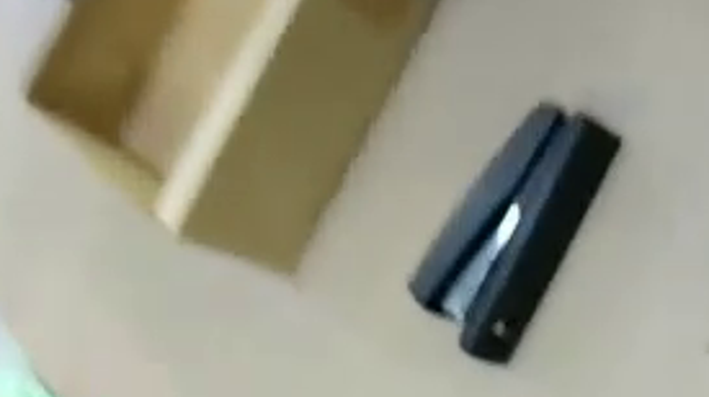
The real width of the black stapler is roughly 52 mm.
At its longest, the black stapler measures roughly 107 mm.
In this image, the depth of the black stapler is roughly 421 mm.
